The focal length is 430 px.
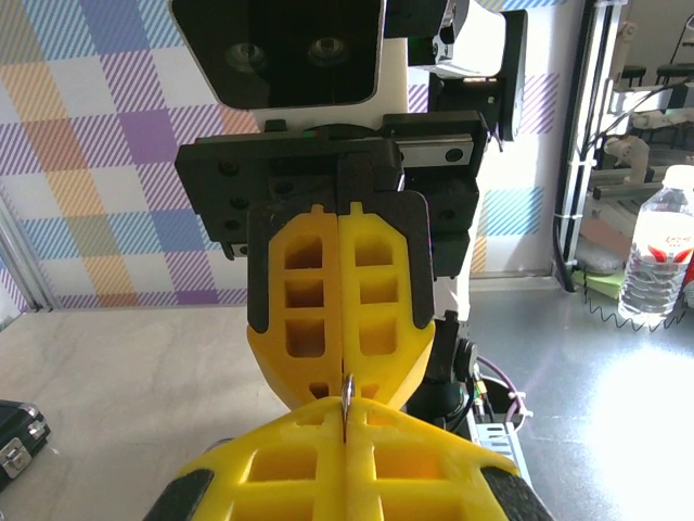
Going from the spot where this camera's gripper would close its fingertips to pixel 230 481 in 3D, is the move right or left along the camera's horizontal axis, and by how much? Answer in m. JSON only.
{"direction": "left", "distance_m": 0.017}

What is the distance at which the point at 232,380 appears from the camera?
1.991 feet

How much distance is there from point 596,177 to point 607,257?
0.484 metres

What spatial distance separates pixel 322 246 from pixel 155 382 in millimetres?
589

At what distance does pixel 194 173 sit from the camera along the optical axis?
136 mm

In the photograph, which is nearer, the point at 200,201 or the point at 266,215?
the point at 266,215

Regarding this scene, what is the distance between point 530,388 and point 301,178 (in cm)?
51.5

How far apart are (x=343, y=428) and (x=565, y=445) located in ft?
1.622

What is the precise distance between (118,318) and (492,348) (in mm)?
648

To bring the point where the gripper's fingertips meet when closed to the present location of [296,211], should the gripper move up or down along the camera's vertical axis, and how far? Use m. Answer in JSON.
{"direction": "up", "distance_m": 0.050}

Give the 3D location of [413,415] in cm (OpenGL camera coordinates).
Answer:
(8.5, -18.0, -49.9)

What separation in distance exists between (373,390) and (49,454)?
1.935 ft

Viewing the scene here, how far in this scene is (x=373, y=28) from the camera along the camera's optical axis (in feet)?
0.306

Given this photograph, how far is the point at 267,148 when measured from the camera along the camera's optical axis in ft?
0.443

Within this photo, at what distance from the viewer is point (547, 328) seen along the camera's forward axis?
640mm

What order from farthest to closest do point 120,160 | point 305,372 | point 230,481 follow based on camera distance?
point 120,160
point 305,372
point 230,481

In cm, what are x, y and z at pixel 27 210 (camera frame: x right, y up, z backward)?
(-60.0, 10.0, -80.7)

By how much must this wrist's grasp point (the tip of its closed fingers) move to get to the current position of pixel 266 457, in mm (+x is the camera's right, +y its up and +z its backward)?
(-13, 2, 22)

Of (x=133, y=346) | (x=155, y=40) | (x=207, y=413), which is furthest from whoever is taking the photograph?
(x=133, y=346)

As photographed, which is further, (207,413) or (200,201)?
(207,413)

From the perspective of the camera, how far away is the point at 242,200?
0.147 metres

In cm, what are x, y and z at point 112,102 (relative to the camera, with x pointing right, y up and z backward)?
(-37.9, 26.4, -70.0)

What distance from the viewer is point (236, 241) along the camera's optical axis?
0.163m

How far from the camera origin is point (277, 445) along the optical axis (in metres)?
0.071

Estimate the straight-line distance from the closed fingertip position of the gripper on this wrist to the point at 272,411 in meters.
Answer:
0.493

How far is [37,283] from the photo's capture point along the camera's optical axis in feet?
2.835
